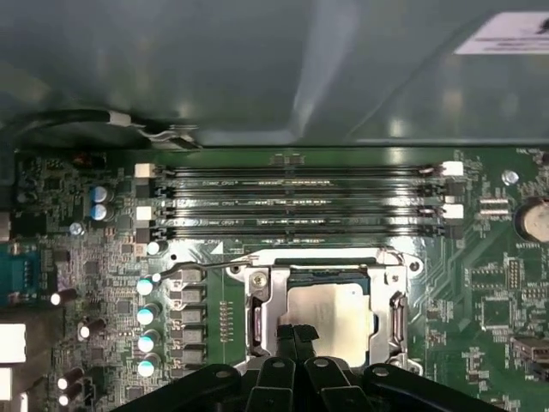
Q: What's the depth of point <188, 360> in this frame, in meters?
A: 0.171 meters
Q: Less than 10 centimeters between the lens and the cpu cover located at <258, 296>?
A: Nope
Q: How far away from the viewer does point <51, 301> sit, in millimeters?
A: 174 millimeters
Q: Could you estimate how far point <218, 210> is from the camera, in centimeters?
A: 17.6 centimeters
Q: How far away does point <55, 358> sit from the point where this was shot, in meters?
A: 0.176 meters
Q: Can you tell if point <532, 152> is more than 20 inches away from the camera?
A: Nope
